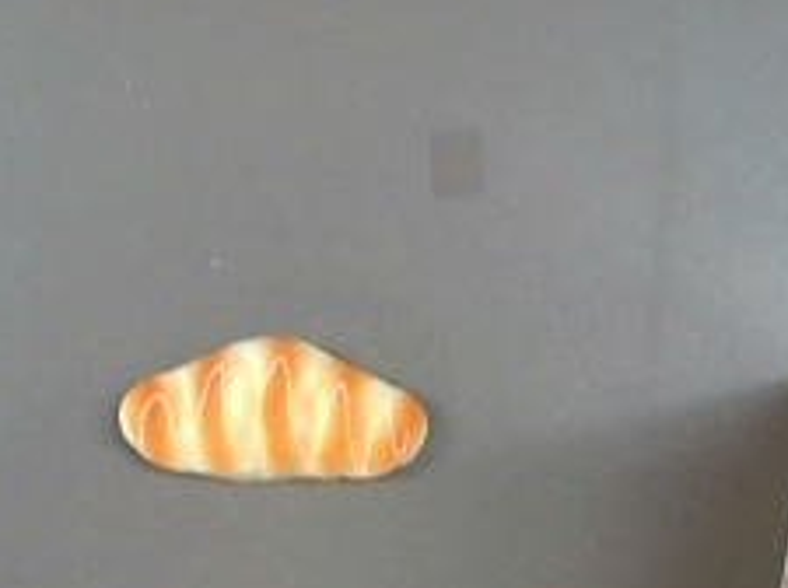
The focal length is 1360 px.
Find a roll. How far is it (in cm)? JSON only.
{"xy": [274, 414], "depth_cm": 59.0}
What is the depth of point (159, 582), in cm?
63.3
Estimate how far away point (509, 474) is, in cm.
63.0
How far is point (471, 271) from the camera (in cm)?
62.1
